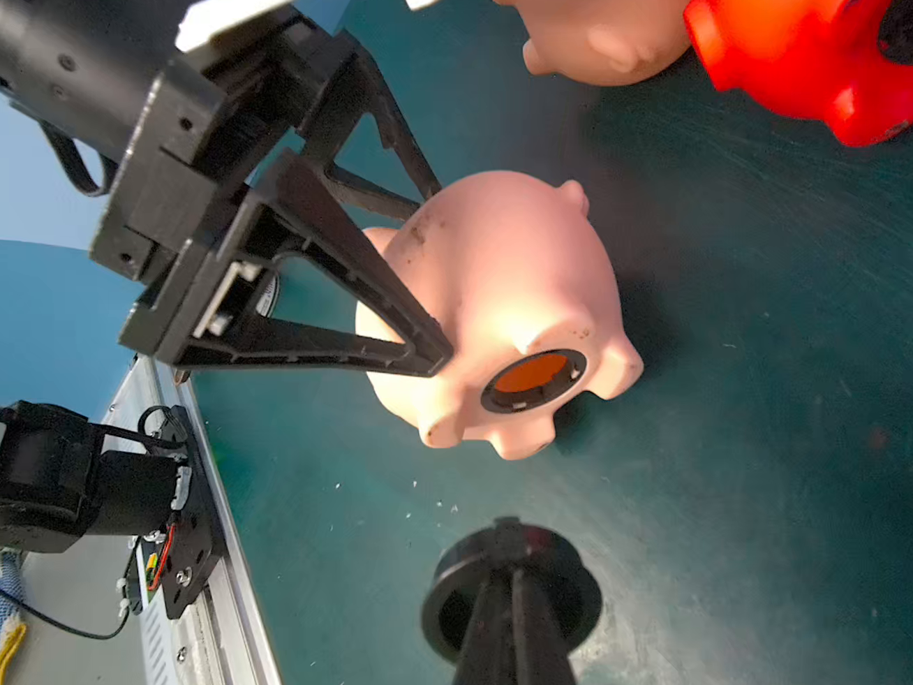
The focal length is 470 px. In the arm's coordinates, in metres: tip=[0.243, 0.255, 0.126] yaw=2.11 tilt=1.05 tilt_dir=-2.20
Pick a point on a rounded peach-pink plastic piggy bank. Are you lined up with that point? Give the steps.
Rounded peach-pink plastic piggy bank: at (505, 281)
Where the gripper would land if lowered straight down: (672, 596)
Gap right in the image: about -0.018 m
Gap up in the image: about 0.093 m
Image right, in the arm's axes = (cos(yaw), sin(yaw)) = (cos(2.11), sin(2.11)) = (-0.513, 0.858)
Image up, in the arm's axes = (-sin(yaw), cos(yaw)) = (-0.858, -0.513)
Move = gap right * image right + gap up * image up = -0.018 * (-0.513, 0.858) + 0.093 * (-0.858, -0.513) = (-0.071, -0.063) m
Goal = tip + move = (0.243, 0.255) + (-0.071, -0.063) = (0.172, 0.192) m
Length of the move = sqrt((-0.071)^2 + (-0.063)^2) = 0.095 m
Lined up (within 0.02 m)? 0.095 >= 0.02, so no
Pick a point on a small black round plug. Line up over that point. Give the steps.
Small black round plug: at (446, 613)
Where the gripper would land if lowered straight down: (672, 596)
Gap right in the image: about -0.010 m
Gap up in the image: about -0.002 m
Image right, in the arm's axes = (cos(yaw), sin(yaw)) = (cos(2.11), sin(2.11)) = (-0.513, 0.858)
Image up, in the arm's axes = (-sin(yaw), cos(yaw)) = (-0.858, -0.513)
Move = gap right * image right + gap up * image up = -0.010 * (-0.513, 0.858) + (-0.002) * (-0.858, -0.513) = (0.007, -0.008) m
Goal = tip + move = (0.243, 0.255) + (0.007, -0.008) = (0.250, 0.247) m
Length of the move = sqrt(0.007^2 + (-0.008)^2) = 0.011 m
Lined up before moving (within 0.02 m)? 0.011 < 0.02, so yes
